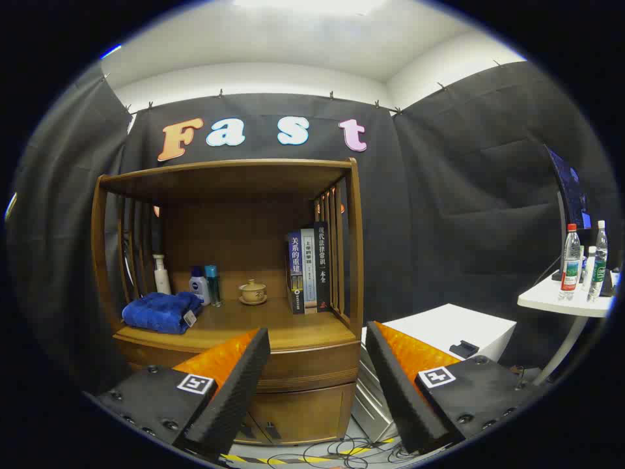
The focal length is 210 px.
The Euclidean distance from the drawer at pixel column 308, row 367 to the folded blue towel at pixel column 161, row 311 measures 35.8 cm.
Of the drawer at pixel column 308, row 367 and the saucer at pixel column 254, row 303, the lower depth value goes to the drawer.
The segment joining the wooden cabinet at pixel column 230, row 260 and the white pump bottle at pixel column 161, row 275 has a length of 25.2 cm.
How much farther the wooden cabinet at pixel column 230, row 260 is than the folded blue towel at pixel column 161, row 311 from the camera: 32.7 cm.
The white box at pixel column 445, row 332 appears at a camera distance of 53.8 cm.
